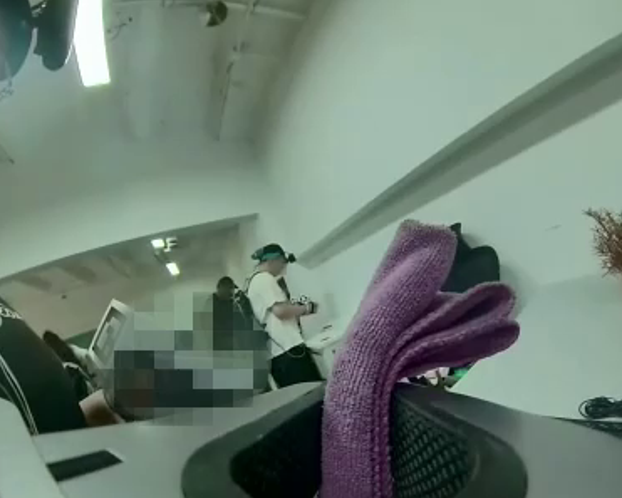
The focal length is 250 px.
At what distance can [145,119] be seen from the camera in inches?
91.38

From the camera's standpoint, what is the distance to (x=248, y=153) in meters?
3.012

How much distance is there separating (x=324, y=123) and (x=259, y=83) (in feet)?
3.405

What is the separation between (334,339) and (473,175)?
4.237 feet

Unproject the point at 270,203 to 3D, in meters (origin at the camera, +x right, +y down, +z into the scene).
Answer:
(-0.468, -0.521, 2.939)

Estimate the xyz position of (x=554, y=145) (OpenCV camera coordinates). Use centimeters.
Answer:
(90.7, -42.3, 66.8)

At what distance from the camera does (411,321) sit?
0.293ft

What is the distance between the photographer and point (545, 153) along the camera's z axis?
70.5 centimetres

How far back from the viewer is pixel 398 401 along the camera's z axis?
0.080m

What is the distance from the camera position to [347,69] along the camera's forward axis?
1.394 m

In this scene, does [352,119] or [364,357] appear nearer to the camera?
[364,357]

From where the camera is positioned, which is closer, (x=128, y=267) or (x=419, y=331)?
(x=419, y=331)

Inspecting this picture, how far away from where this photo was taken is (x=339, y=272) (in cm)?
226.4

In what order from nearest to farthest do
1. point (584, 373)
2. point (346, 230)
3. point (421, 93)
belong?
point (584, 373), point (421, 93), point (346, 230)

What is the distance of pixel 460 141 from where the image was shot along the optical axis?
0.948 m

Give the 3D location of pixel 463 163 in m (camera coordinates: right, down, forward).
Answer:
(0.715, -0.424, 1.045)

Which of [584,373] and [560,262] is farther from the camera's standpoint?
[560,262]

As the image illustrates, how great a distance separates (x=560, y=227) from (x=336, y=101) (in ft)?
4.864

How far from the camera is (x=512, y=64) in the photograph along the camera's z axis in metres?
0.628

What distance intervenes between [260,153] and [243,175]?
313 mm

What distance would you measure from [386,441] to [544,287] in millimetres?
1171

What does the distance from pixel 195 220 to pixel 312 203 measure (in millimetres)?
1277

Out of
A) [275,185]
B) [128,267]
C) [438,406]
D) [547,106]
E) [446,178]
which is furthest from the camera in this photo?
[128,267]
